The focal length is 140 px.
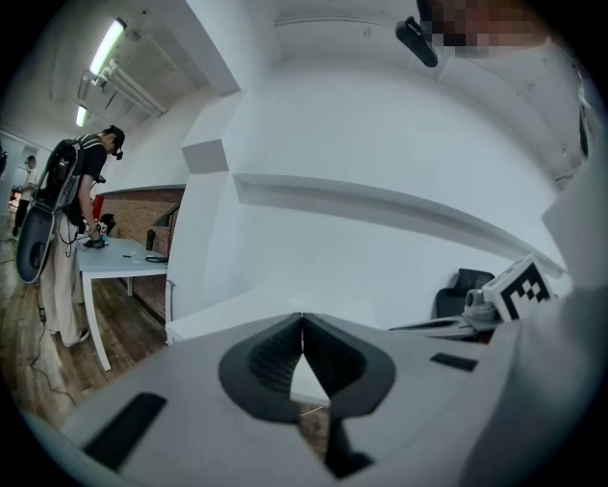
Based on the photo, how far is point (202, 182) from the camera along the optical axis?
33.54 inches

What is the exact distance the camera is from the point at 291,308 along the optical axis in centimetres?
74.7

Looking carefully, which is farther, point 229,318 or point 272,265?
point 272,265

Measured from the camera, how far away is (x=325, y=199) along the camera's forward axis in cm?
89.5

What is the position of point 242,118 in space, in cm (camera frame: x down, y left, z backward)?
(-85.6, 42.0, -76.9)

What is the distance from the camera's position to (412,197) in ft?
2.254

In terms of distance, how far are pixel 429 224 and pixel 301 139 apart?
3.267 feet

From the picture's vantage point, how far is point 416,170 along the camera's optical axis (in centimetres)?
66.3

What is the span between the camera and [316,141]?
769 millimetres

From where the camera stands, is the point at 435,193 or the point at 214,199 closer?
the point at 435,193

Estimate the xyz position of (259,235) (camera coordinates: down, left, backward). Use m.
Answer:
(-0.054, 0.297, -0.939)

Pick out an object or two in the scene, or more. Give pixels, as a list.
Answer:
- person (69, 237)

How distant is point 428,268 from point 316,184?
88.7 centimetres

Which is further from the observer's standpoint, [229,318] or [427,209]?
[427,209]

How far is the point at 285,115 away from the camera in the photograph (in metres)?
0.823

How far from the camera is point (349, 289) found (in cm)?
82.1

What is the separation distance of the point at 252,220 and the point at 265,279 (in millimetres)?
405

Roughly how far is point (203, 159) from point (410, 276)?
1.552 metres
